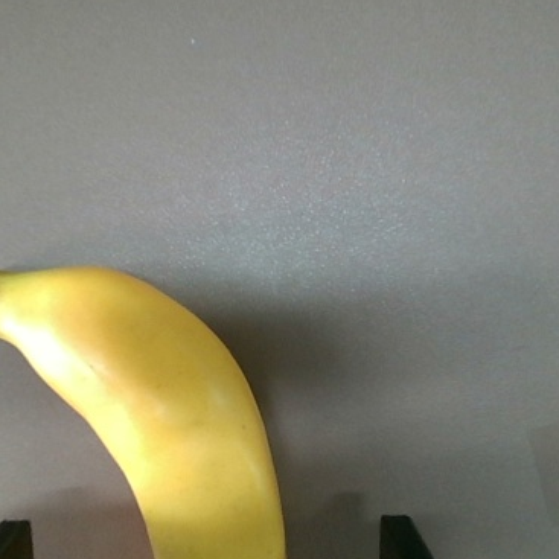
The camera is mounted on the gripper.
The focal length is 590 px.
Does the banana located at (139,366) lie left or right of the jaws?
left
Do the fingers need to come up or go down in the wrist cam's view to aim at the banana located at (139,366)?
up
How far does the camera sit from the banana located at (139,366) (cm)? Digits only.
13.8
